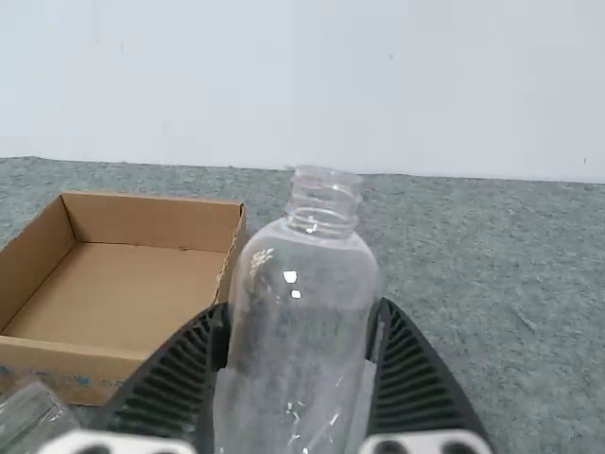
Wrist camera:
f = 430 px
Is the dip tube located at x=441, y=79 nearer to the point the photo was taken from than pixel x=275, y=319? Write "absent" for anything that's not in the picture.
absent

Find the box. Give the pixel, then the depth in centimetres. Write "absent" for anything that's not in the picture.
x=152, y=207, 35.4 cm

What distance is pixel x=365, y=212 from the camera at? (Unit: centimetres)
43.8 cm.

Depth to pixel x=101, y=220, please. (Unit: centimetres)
It's roughly 36.8 cm from the lens.

